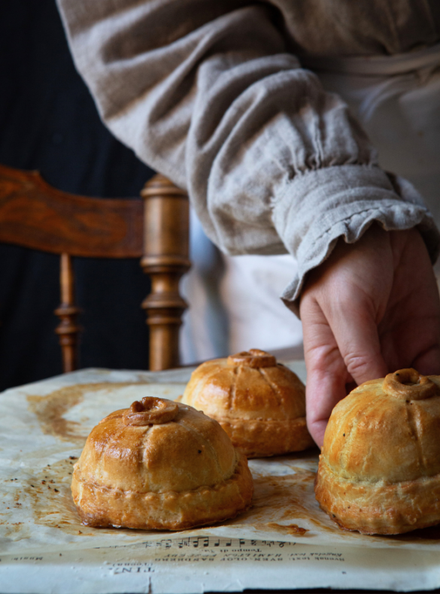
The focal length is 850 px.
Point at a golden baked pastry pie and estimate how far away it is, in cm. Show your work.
Location: (160, 469)
Edge pixels: (74, 469), (249, 471)
Span in pixels = √((249 - 74)² + (471 - 469)²) = 175 px
True span ≈ 10.1 cm
Distance = focal length × true span / span in pixels = 850 × 10.1 / 175 = 49.1 cm
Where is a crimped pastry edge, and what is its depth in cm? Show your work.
Location: (163, 504)
Edge pixels: (77, 510), (250, 498)
Span in pixels = √((250 - 77)² + (510 - 498)²) = 173 px
True span ≈ 9.9 cm
Distance = focal length × true span / span in pixels = 850 × 9.9 / 173 = 48.6 cm
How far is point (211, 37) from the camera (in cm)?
71.9
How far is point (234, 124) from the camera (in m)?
0.67
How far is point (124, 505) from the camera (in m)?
0.48
